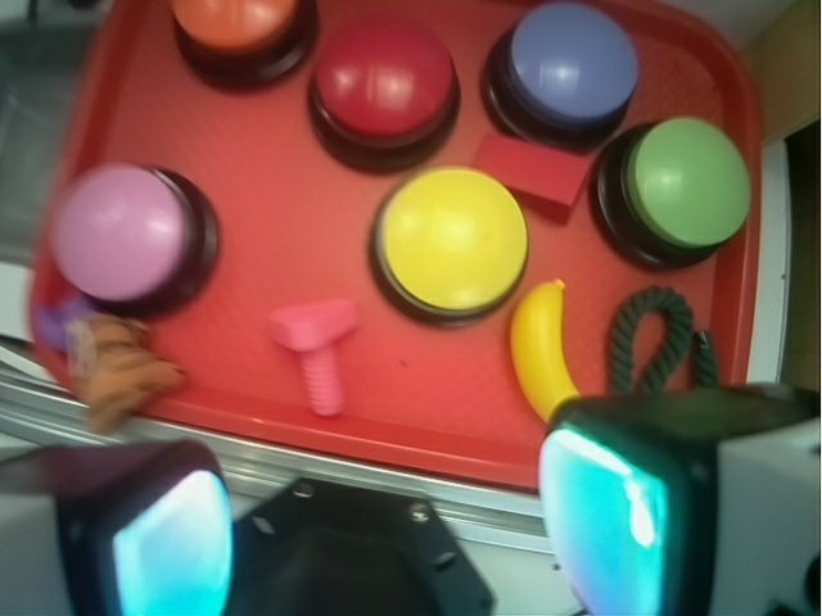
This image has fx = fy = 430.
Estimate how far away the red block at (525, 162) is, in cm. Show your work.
True size: about 6.2 cm
Edge pixels: (482, 142), (581, 190)
Apparent size = sqrt((581 - 482)^2 + (190 - 142)^2) = 110 px
Distance from the camera = focal length * true size / apparent size = 430 * 6.2 / 110 = 24.2 cm
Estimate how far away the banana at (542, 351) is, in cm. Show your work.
True size: about 2.6 cm
Edge pixels: (513, 355), (561, 349)
Apparent size = sqrt((561 - 513)^2 + (355 - 349)^2) = 48 px
Distance from the camera = focal length * true size / apparent size = 430 * 2.6 / 48 = 23.3 cm
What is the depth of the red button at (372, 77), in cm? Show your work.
True size: about 7.1 cm
Edge pixels: (316, 77), (452, 77)
Apparent size = 452 - 316 = 136 px
Distance from the camera = focal length * true size / apparent size = 430 * 7.1 / 136 = 22.4 cm
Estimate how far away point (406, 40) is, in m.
0.211
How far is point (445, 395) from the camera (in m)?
0.239
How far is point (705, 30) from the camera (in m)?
0.240
